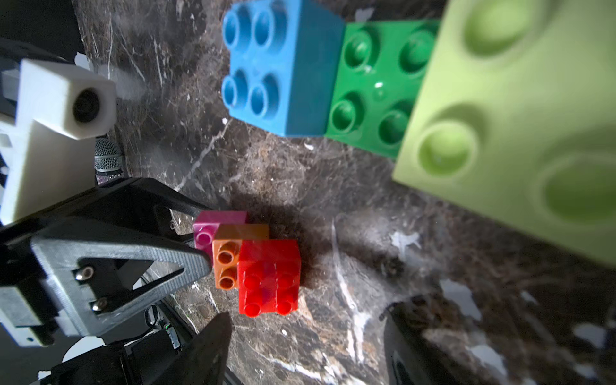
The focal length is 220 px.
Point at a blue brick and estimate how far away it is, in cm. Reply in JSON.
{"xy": [283, 38], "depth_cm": 5.5}
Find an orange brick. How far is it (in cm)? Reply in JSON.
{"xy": [232, 233], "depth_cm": 12.4}
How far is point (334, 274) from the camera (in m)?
0.113
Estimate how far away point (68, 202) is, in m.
0.141
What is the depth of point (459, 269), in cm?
7.4
